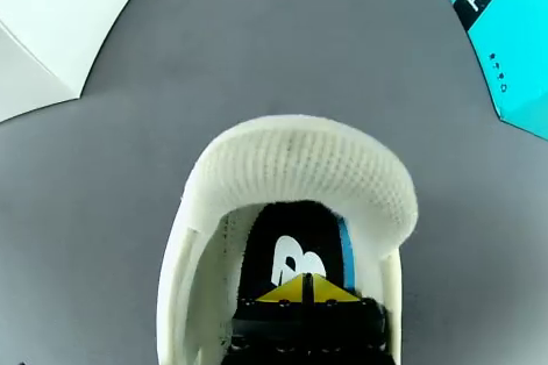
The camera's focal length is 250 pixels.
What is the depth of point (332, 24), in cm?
18.3
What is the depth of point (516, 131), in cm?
20.4
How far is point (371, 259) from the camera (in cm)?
10.7
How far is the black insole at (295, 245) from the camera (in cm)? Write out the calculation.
Physical size ≈ 5.2 cm
Endpoints: (244, 253), (340, 240)
Size in the image = √((340 − 244)² + (253 − 240)²) = 97 px
Depth = focal length × physical size / size in the image = 250 × 5.2 / 97 = 13.4 cm
